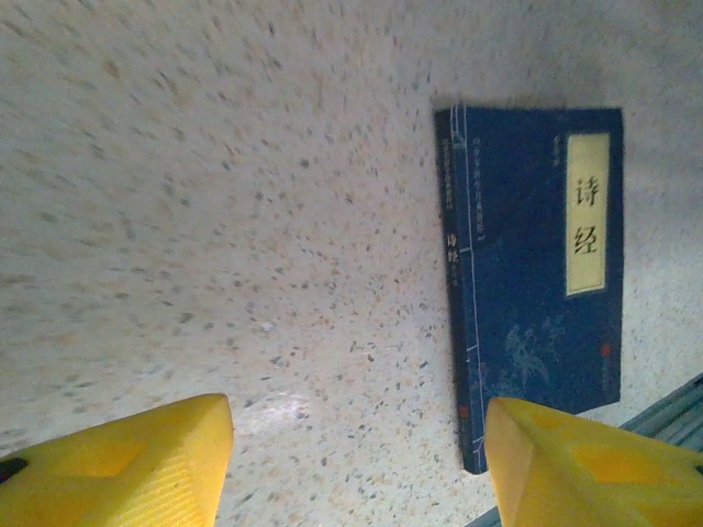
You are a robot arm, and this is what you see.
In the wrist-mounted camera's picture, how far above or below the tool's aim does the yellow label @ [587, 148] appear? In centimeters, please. up 2.1 centimetres
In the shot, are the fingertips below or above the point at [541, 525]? above
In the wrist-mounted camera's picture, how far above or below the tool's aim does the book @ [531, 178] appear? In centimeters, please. up 1.0 centimetres
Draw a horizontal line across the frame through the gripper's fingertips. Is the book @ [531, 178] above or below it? above
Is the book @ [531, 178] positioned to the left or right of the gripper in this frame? right
